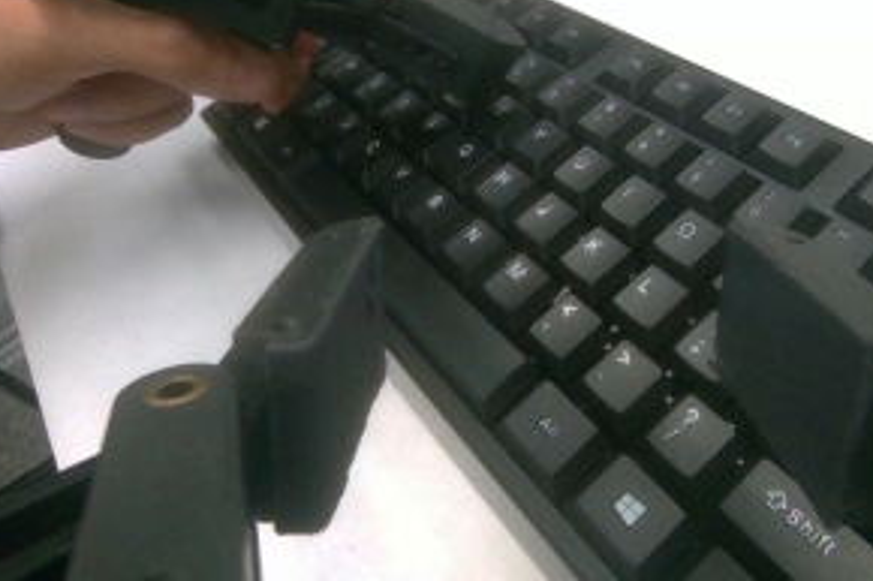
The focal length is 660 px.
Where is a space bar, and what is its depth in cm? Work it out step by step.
Position in the image: (474, 356)
Edge pixels: (419, 347), (466, 301)
Size in pixels = sqrt((466 - 419)^2 + (347 - 301)^2) = 66 px
True size: about 1.7 cm
Depth = focal length * true size / size in pixels = 660 * 1.7 / 66 = 17.0 cm
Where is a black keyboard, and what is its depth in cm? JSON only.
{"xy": [558, 206], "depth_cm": 18.1}
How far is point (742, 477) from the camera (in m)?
0.128
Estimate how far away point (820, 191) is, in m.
0.166
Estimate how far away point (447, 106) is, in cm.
22.2
